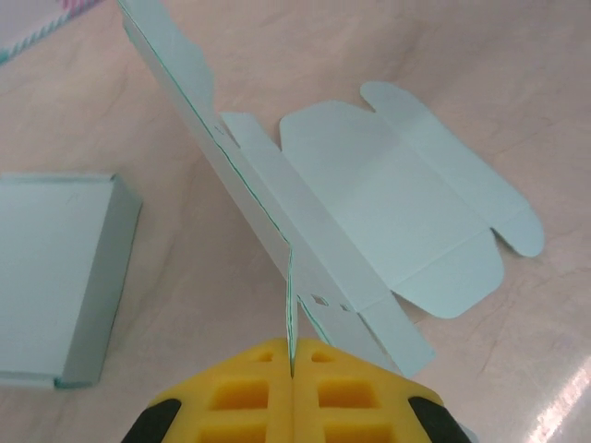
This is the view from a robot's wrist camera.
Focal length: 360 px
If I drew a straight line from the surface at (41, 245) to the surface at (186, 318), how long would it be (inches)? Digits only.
4.7

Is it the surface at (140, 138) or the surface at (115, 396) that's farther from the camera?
surface at (140, 138)

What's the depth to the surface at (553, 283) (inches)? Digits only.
10.3

